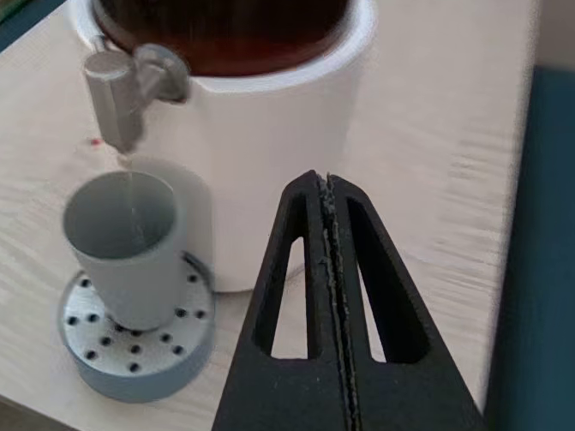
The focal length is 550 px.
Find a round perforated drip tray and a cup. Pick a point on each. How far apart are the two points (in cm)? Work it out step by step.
Round perforated drip tray: pixel (137, 363), depth ≈ 40.2 cm
Cup: pixel (122, 212), depth ≈ 39.3 cm
Difference in the image plane ≈ 11.1 cm
Depth difference = 40.2 - 39.3 = 0.9 cm
Straight-line distance = √(difference in the image plane² + depth difference²) = √(11.1² + 0.9²) = 11.1 cm
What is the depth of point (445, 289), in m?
0.511
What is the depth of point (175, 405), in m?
0.431
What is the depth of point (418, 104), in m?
0.675
